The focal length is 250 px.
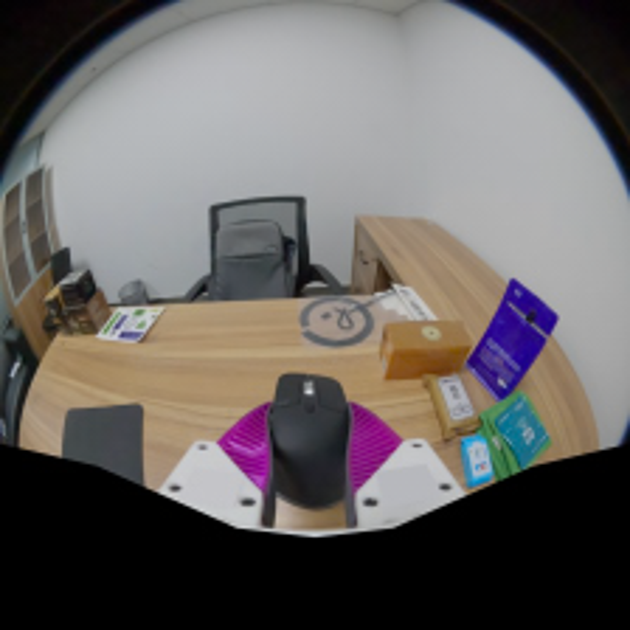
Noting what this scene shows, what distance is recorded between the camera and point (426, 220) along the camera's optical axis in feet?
4.175

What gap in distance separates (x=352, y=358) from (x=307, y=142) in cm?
138.8

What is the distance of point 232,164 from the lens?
4.215 ft

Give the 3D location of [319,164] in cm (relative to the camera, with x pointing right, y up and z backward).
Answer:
(2.4, 93.1, -133.3)

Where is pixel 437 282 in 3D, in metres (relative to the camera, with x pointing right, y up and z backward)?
(0.368, 0.095, -0.676)

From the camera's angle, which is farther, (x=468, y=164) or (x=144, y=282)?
(x=144, y=282)

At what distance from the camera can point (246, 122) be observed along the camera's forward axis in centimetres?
111.4

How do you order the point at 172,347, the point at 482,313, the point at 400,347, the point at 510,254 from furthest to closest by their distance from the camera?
1. the point at 510,254
2. the point at 482,313
3. the point at 172,347
4. the point at 400,347

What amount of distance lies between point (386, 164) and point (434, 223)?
1.664 ft

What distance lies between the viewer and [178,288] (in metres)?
1.787

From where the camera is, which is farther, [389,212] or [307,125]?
[389,212]

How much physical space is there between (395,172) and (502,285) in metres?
1.073

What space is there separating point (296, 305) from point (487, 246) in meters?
0.856

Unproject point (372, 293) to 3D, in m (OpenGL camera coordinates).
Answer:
(0.245, 0.087, -1.034)

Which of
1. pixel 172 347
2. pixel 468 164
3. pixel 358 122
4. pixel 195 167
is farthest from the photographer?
pixel 195 167

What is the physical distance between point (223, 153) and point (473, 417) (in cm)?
171.3

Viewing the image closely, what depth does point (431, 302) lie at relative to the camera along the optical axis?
23.42 inches

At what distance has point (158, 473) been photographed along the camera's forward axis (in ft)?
0.806

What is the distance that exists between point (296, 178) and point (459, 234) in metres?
1.020

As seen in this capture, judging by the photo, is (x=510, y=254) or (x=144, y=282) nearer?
(x=510, y=254)

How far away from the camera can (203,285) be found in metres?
0.934

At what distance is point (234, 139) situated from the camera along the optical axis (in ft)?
3.870

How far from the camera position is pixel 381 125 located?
1.162 meters
